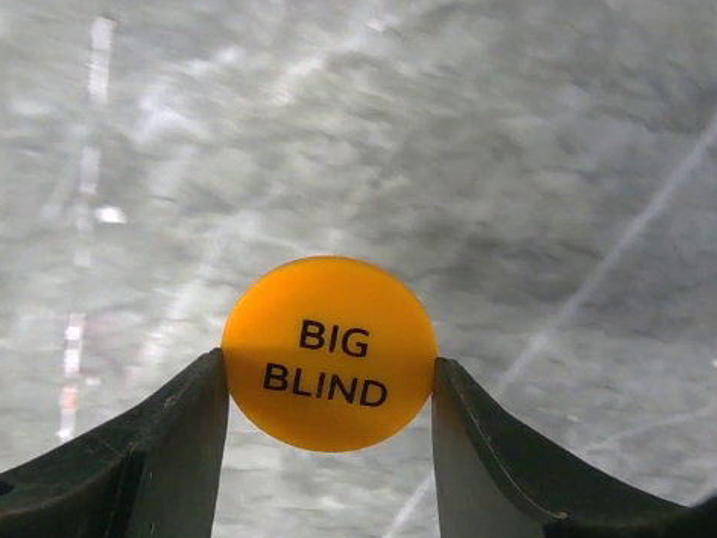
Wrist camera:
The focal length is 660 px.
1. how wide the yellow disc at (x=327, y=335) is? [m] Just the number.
0.046
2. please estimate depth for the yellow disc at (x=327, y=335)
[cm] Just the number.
14.1
